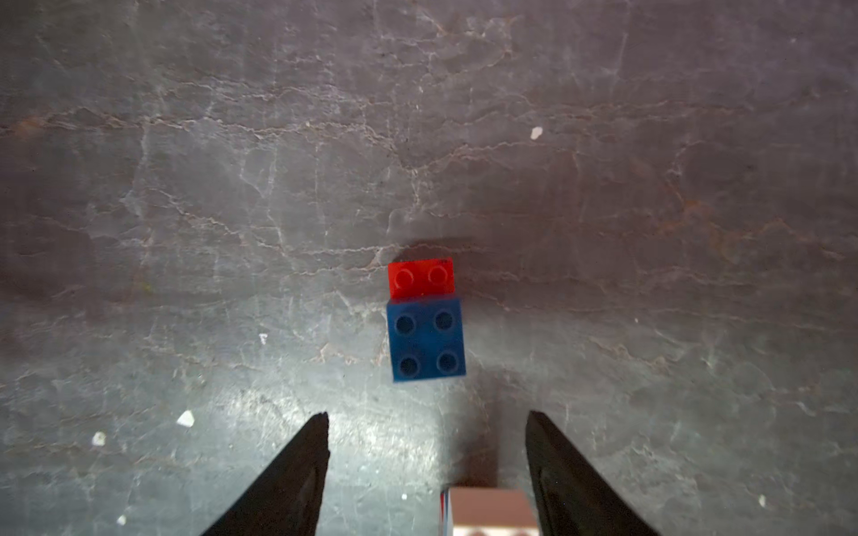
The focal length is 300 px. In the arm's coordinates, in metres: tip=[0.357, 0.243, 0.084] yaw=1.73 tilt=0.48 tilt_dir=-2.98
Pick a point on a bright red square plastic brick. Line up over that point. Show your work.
Bright red square plastic brick: at (418, 278)
Going straight down, the gripper lands at: (426, 363)
Gap right in the picture ~ -0.004 m
Gap up in the picture ~ 0.045 m
Picture right, in the arm's axes = (cos(yaw), sin(yaw)) = (cos(1.73), sin(1.73)) = (-0.159, 0.987)
Picture up, in the arm's axes = (-sin(yaw), cos(yaw)) = (-0.987, -0.159)
Move = gap right * picture right + gap up * picture up = -0.004 * (-0.159, 0.987) + 0.045 * (-0.987, -0.159) = (-0.044, -0.011) m
New position = tip + move = (0.357, 0.243) + (-0.044, -0.011) = (0.313, 0.232) m
Length of the move = sqrt((-0.044)**2 + (-0.011)**2) = 0.045 m
Lined up to begin with (within 0.02 m)? 0.045 >= 0.02, so no
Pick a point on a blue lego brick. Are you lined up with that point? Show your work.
Blue lego brick: at (424, 320)
Going straight down, the gripper lands at: (426, 363)
Gap right in the picture ~ 0.000 m
Gap up in the picture ~ 0.028 m
Picture right, in the arm's axes = (cos(yaw), sin(yaw)) = (cos(1.73), sin(1.73)) = (-0.159, 0.987)
Picture up, in the arm's axes = (-sin(yaw), cos(yaw)) = (-0.987, -0.159)
Move = gap right * picture right + gap up * picture up = 0.000 * (-0.159, 0.987) + 0.028 * (-0.987, -0.159) = (-0.028, -0.004) m
New position = tip + move = (0.357, 0.243) + (-0.028, -0.004) = (0.329, 0.239) m
Length of the move = sqrt((-0.028)**2 + (-0.004)**2) = 0.028 m
Lined up (within 0.02 m)? 0.028 >= 0.02, so no
